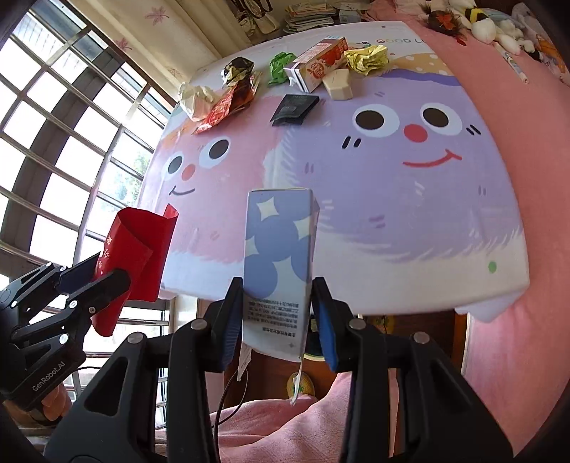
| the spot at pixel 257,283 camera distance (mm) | 107 |
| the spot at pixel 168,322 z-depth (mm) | 658 |
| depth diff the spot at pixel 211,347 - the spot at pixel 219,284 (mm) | -194 |
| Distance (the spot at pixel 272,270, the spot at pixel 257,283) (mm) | 11 |
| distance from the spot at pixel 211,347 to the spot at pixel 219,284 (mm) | 204 |
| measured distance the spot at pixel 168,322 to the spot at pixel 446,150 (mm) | 883 |
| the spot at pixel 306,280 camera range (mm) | 98 |
